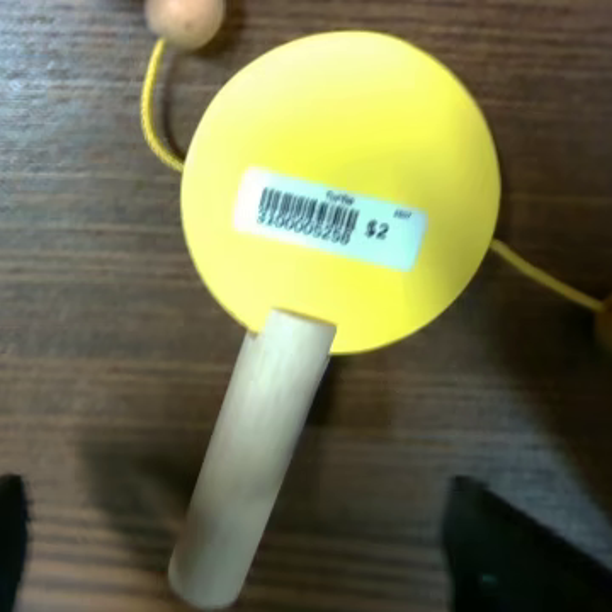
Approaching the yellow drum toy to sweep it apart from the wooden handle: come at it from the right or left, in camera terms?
left
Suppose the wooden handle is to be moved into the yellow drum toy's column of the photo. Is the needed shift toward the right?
yes
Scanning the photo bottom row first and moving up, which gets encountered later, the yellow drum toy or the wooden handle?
the yellow drum toy
